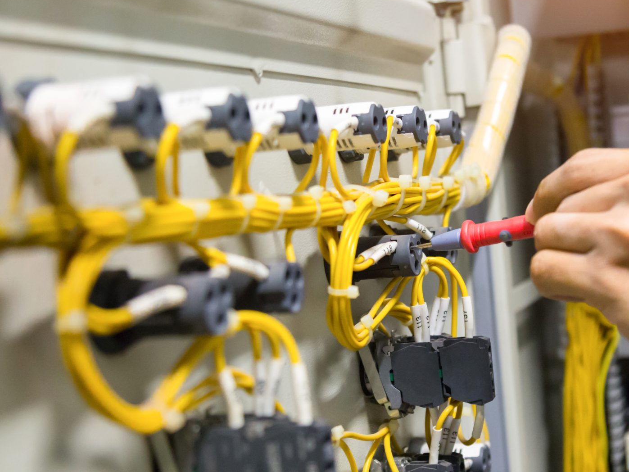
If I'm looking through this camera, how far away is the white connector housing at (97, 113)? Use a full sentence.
The depth of the white connector housing at (97, 113) is 15.8 inches.
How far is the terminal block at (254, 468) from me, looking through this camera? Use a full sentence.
The distance from the camera to the terminal block at (254, 468) is 17.2 inches.
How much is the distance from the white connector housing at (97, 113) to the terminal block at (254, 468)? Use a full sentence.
The terminal block at (254, 468) lies at a distance from the white connector housing at (97, 113) of about 5.5 inches.
